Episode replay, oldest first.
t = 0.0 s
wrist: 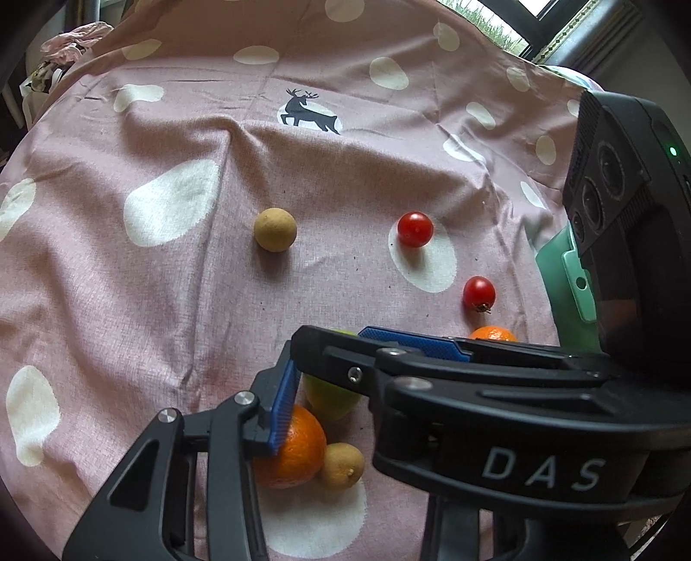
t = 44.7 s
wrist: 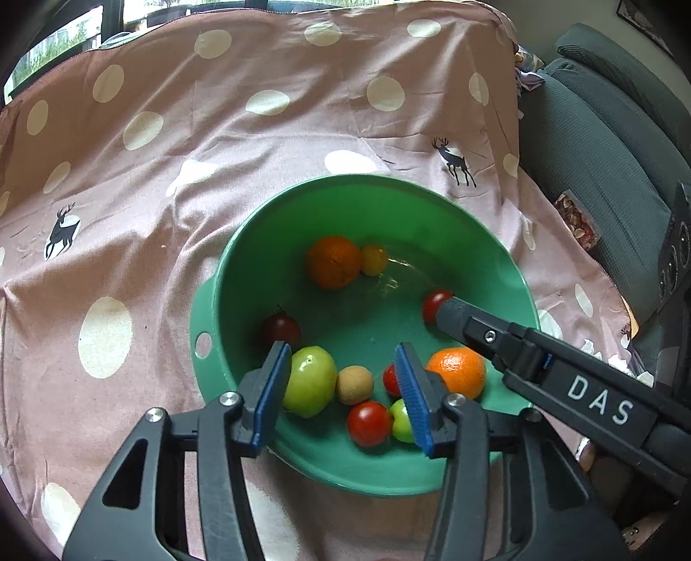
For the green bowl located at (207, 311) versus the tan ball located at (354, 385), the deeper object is the tan ball.
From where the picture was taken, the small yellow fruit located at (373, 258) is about twenty-two centimetres away.
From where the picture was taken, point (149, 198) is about twenty-two centimetres away.
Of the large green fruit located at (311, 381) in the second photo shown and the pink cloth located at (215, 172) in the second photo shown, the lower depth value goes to the large green fruit.
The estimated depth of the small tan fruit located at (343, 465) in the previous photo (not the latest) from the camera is ten centimetres.
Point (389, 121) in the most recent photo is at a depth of thirty-eight centimetres.
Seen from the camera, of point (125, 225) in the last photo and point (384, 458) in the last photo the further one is point (125, 225) in the last photo.
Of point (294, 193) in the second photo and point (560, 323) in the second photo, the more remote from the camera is point (560, 323) in the second photo.
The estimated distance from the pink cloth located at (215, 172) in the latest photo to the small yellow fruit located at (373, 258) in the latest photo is nineteen centimetres.
